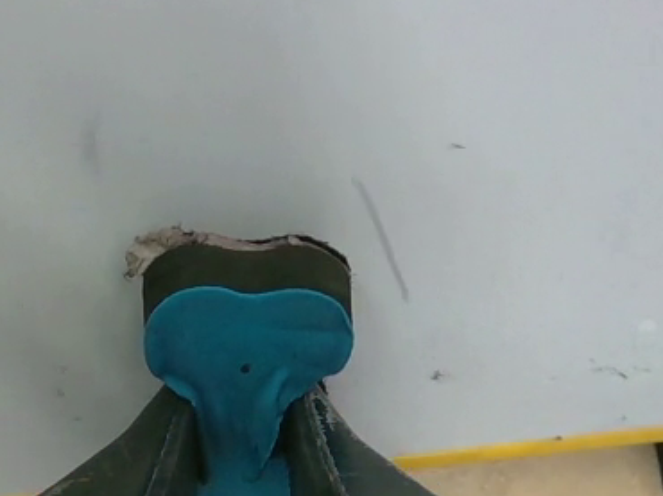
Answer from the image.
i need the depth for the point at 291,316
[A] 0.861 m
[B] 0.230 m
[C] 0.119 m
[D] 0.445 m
C
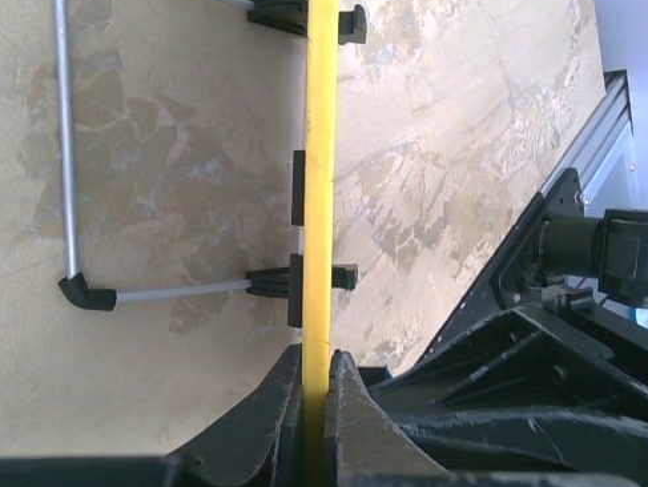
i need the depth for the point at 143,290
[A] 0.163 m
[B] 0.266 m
B
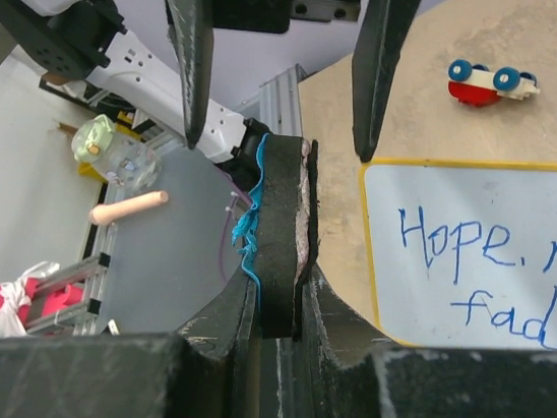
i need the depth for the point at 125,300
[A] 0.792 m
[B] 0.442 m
A
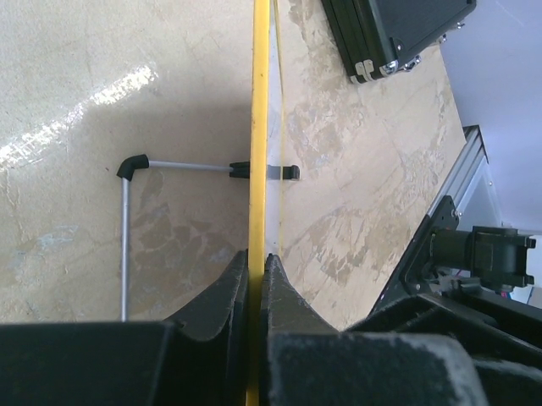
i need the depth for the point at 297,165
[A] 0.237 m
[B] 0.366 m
B
